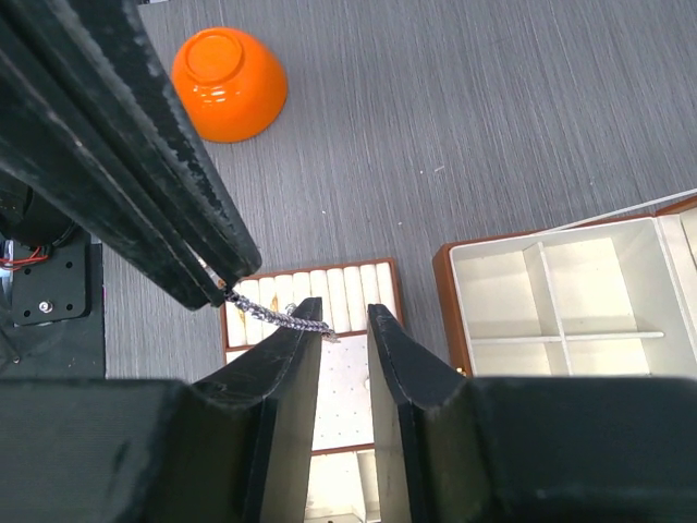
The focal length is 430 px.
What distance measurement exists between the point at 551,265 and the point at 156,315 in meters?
0.36

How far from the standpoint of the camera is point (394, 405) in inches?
2.45

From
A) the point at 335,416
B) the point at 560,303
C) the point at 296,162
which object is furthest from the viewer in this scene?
the point at 296,162

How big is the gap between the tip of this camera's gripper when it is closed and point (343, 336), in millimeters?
215

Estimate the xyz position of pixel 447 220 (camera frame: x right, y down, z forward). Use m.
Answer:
(0.091, -0.038, 0.401)

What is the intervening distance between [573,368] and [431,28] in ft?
1.19

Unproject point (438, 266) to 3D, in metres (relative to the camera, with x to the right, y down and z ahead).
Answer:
(0.076, 0.005, 0.369)

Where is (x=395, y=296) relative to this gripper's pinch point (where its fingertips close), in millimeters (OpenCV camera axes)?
(42, 13, 220)

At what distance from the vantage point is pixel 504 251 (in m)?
0.38

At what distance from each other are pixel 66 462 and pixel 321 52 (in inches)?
18.67

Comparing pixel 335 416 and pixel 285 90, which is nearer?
pixel 335 416

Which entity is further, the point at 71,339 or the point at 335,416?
the point at 71,339

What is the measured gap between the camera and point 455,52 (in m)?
0.44

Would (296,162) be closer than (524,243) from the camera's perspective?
No

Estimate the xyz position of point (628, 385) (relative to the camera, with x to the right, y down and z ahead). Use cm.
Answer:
(2.3, 1.0, 3.4)

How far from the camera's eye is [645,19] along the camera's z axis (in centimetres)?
43.7

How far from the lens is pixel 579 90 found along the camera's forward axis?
423 millimetres

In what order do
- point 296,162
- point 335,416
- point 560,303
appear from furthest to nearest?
1. point 296,162
2. point 560,303
3. point 335,416

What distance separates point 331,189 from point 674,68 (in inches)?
14.40

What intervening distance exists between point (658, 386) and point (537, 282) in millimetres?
363

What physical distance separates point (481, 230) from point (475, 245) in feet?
0.23

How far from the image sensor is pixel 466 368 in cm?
31.8

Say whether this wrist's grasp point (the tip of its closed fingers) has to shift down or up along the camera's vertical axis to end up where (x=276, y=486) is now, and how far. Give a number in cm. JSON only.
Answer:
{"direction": "down", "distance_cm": 1.8}

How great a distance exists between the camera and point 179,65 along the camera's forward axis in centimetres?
39.7

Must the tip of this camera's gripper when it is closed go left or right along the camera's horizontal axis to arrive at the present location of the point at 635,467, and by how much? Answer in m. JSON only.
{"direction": "right", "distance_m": 0.023}

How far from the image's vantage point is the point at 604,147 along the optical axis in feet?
1.34

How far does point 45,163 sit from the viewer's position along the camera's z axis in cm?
4.8
